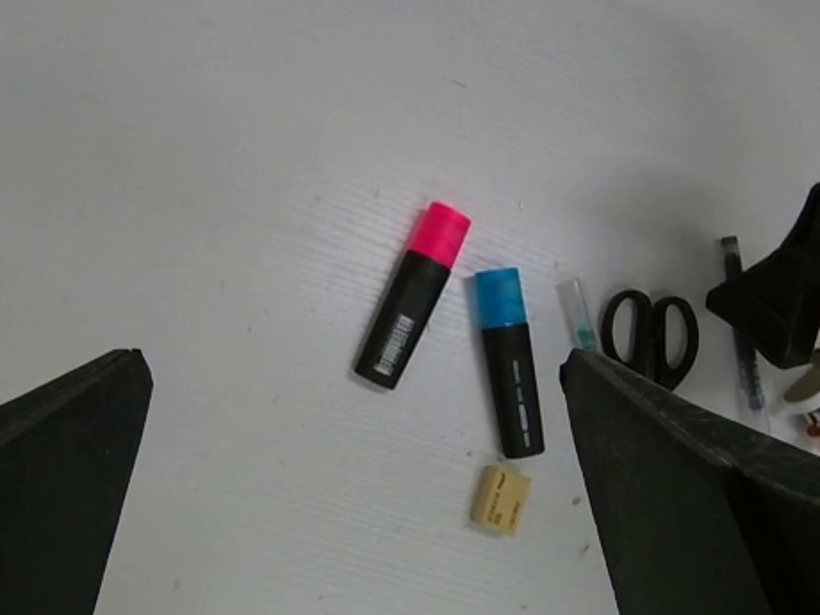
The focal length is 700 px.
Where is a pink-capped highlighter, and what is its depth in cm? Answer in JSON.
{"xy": [435, 243], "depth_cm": 37.8}
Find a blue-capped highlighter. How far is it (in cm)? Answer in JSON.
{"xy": [503, 314], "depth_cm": 38.2}
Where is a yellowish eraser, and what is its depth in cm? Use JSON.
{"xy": [503, 492], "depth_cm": 37.1}
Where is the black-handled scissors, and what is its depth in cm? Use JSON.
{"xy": [646, 321], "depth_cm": 41.6}
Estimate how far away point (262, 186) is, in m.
0.373
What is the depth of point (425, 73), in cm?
41.0
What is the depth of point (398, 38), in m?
0.409
